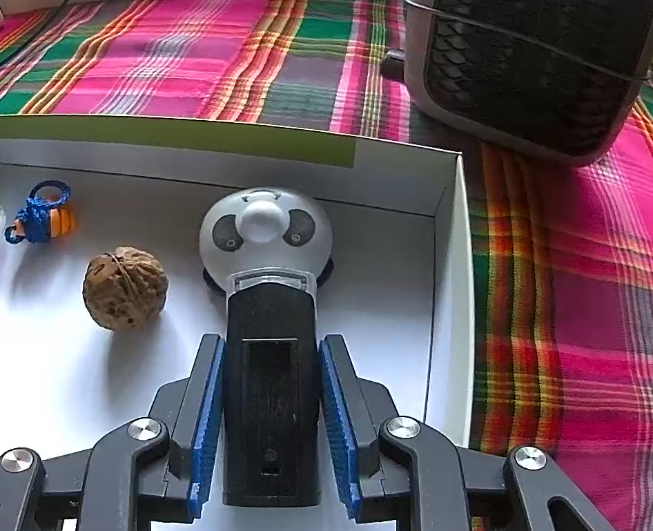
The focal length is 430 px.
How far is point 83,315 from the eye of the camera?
137mm

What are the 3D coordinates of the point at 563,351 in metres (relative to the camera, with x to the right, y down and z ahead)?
(0.091, 0.033, 0.142)

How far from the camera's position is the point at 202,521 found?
0.105 meters

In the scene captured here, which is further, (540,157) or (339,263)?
(540,157)

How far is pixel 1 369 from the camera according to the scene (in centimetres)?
12.1

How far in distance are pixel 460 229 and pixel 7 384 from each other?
6.56 inches

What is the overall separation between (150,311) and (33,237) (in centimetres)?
7.0

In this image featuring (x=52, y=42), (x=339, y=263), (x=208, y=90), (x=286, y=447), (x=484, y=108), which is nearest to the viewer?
(x=286, y=447)

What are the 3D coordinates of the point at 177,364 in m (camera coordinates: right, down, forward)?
(-0.048, 0.033, 0.131)

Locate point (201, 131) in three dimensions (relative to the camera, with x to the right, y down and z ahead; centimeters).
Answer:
(-4.6, -5.0, 14.9)

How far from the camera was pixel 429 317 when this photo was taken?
14.5 cm

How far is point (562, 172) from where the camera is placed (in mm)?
194

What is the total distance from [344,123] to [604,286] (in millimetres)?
145

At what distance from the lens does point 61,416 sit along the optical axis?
0.116 m

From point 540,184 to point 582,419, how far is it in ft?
0.366

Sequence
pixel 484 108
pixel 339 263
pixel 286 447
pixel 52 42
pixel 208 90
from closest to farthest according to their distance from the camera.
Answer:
pixel 286 447
pixel 339 263
pixel 484 108
pixel 208 90
pixel 52 42

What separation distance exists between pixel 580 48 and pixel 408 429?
0.524ft

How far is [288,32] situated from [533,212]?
198mm

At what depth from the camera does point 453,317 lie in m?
0.122

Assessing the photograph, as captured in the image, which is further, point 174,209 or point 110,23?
point 110,23

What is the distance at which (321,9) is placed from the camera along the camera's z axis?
0.283 meters

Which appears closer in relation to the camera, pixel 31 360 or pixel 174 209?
pixel 31 360

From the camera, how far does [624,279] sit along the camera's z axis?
6.35 inches
